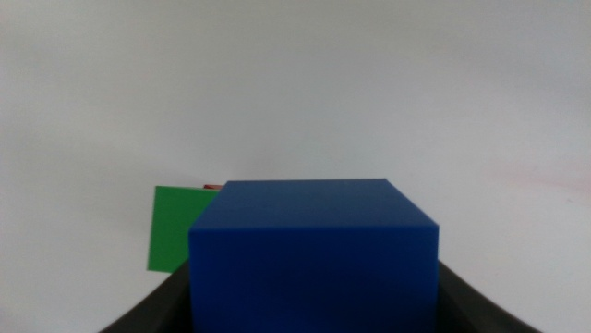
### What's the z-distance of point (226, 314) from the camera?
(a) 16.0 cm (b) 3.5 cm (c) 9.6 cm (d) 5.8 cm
(c) 9.6 cm

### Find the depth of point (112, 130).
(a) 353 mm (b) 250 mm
(a) 353 mm

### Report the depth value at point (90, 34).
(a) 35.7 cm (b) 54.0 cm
(a) 35.7 cm

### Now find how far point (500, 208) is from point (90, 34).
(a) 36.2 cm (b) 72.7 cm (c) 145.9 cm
(a) 36.2 cm

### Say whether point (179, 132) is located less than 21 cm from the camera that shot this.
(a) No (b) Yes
(a) No

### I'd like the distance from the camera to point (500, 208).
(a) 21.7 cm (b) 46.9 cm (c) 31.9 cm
(c) 31.9 cm

